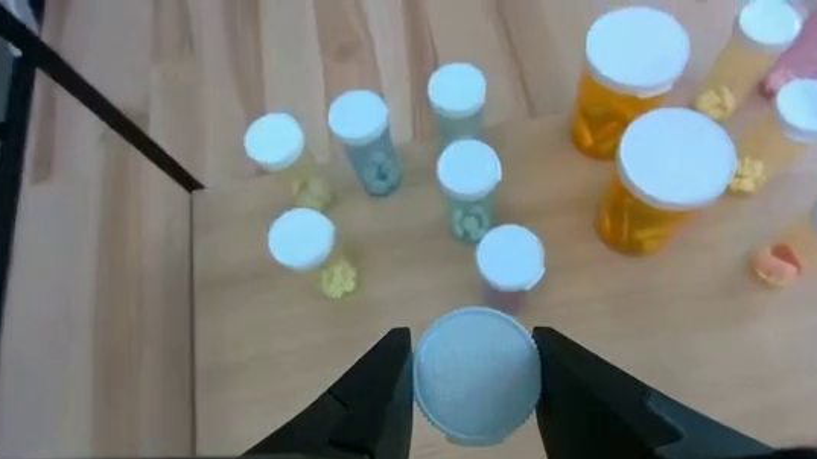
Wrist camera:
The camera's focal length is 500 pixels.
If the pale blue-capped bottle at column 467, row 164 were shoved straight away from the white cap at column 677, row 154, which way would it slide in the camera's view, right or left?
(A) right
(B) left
B
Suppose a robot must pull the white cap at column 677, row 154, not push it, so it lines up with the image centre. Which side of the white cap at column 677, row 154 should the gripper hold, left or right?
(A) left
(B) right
A
